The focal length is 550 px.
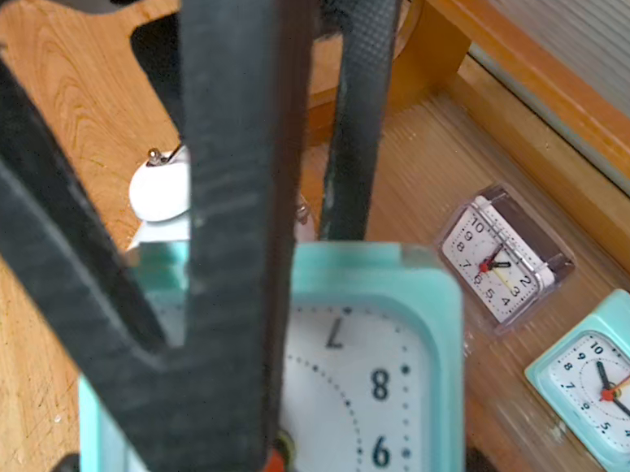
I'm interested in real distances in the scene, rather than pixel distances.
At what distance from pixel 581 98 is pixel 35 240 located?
217 mm

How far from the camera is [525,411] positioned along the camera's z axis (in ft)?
1.06

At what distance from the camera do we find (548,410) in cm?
32.5

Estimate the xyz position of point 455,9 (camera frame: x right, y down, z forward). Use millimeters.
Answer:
(64, -98, 247)

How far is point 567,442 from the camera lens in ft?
1.04

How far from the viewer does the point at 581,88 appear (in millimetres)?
227

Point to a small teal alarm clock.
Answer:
(376, 455)

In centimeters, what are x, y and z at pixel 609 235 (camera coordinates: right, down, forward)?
(19.8, -0.3, 39.2)

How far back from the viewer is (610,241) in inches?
15.45

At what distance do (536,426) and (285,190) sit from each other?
0.999 ft

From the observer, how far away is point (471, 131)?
17.26 inches

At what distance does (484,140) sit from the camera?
436 millimetres

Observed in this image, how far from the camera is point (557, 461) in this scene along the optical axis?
0.31 meters
